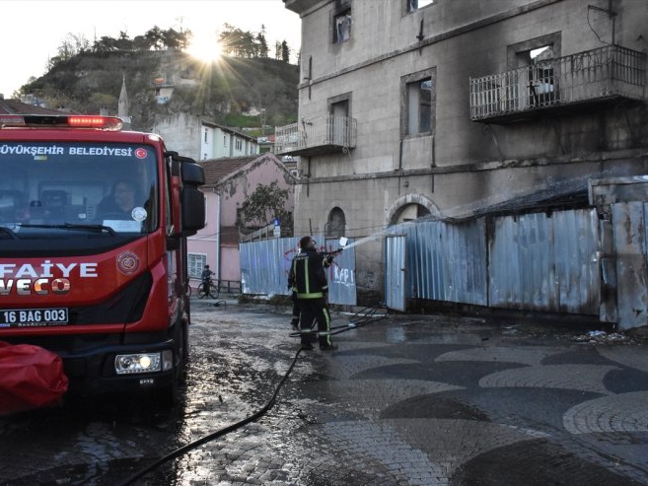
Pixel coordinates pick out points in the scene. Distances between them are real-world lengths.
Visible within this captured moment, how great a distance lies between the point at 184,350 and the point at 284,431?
6.89 ft

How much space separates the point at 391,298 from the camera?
15256 mm

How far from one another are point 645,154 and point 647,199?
333 cm

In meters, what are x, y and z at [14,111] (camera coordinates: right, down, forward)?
(-17.25, -7.30, 34.16)

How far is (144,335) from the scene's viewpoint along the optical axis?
493 cm

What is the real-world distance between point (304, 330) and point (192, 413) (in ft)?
11.6

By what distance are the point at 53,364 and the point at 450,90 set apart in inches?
578

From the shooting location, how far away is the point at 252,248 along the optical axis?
21.6m

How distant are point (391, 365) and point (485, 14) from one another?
453 inches

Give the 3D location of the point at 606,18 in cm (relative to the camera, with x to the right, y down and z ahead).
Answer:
(627, -500, 1356)

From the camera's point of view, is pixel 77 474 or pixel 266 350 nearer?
pixel 77 474

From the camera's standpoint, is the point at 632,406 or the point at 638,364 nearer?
the point at 632,406

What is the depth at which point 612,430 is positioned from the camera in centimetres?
528

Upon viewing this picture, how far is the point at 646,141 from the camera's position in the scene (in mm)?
12938

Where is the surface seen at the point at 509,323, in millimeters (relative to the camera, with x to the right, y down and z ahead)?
(3763, 1642, 12393)

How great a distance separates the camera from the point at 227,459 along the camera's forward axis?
469 centimetres

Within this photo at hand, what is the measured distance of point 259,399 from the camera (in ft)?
21.5

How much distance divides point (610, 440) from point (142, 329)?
3.91 meters

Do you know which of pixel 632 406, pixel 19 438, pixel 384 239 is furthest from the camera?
pixel 384 239

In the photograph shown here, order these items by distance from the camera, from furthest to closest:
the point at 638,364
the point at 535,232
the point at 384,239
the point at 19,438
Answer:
1. the point at 384,239
2. the point at 535,232
3. the point at 638,364
4. the point at 19,438

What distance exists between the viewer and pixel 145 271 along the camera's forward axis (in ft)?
16.3

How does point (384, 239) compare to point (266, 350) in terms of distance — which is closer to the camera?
point (266, 350)

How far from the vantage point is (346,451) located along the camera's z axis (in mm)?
4831
